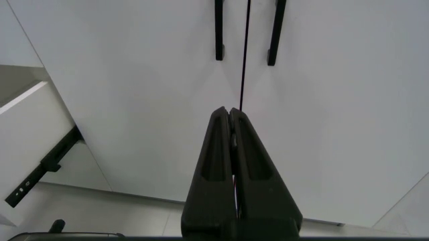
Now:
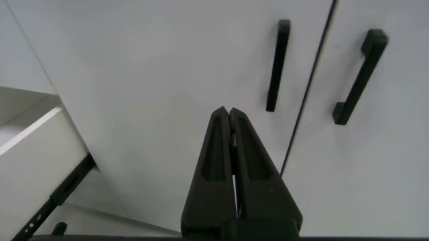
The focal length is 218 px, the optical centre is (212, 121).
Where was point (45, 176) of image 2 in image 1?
[36, 141]
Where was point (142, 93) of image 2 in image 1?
[117, 58]
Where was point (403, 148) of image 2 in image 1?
[324, 85]
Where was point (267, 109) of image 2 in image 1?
[217, 58]
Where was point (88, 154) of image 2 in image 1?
[74, 126]
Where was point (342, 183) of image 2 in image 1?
[288, 124]
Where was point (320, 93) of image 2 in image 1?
[255, 43]
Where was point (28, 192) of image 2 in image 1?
[22, 153]
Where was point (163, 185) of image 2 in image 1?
[144, 148]
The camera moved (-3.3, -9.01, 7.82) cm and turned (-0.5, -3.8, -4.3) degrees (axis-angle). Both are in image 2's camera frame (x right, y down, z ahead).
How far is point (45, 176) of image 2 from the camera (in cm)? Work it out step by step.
Same point in image 1: (36, 141)
Lens distortion: small
With the camera's turn undone = (36, 141) rotated by (0.5, 3.8, 4.3) degrees = (58, 126)
Shift in y = 126 - 176 = -50 px
Pixels from centre = 126 - 121 = 5 px
Depth = (focal length × move down - pixels from centre × move ahead) / shift = (218 × (-9.01) - 5 × 7.82) / (-50) = (-1964.18 - 39.1) / (-50) = -2003.28 / (-50) = 40.1 cm
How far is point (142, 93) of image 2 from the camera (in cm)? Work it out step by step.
Same point in image 1: (117, 58)
Lens distortion: small
With the camera's turn undone = (117, 58) rotated by (0.5, 3.8, 4.3) degrees = (138, 51)
Shift in y = 51 - 93 = -42 px
Pixels from centre = 51 - 121 = -70 px
Depth = (focal length × move down - pixels from centre × move ahead) / shift = (218 × (-9.01) - (-70) × 7.82) / (-42) = (-1964.18 - (-547.4)) / (-42) = -1416.78 / (-42) = 33.7 cm
